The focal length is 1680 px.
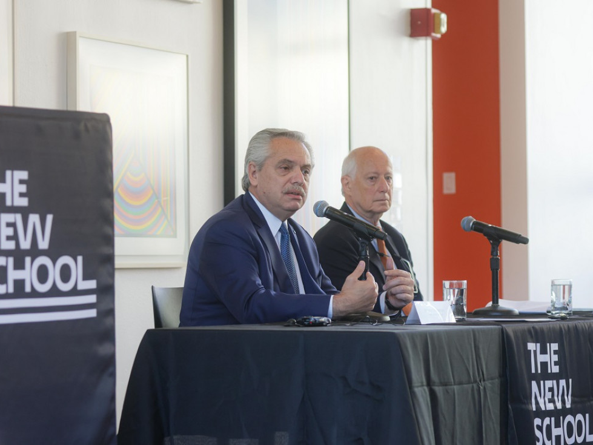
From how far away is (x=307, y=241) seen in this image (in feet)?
18.0

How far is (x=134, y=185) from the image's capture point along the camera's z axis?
688 cm

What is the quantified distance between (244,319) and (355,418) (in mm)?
1129

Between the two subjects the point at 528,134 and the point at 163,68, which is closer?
the point at 163,68

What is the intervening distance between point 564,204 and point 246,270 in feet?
26.8

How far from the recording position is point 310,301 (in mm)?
4373

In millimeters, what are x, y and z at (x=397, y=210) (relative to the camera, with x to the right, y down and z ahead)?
(601, -74, 10020)

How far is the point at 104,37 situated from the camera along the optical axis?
662 centimetres

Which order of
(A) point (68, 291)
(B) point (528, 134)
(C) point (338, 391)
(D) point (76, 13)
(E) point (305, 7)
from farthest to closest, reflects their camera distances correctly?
(B) point (528, 134), (E) point (305, 7), (D) point (76, 13), (C) point (338, 391), (A) point (68, 291)

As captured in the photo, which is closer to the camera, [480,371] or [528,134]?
[480,371]

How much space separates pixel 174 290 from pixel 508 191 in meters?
6.95

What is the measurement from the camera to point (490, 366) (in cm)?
392

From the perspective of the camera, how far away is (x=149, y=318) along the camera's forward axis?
6975mm

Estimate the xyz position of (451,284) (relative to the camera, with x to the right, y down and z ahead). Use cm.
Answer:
(45, 18, 487)

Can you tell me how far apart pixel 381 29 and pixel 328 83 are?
106 centimetres

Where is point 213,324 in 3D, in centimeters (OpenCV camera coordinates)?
(-23, 28, 469)

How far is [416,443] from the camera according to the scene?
125 inches

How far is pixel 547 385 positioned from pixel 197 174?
352 cm

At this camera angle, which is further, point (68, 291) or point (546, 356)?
point (546, 356)

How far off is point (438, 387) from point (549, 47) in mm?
9009

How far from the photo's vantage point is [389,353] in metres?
3.30

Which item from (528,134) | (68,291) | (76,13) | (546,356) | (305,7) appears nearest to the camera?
(68,291)

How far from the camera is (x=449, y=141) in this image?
12.6m
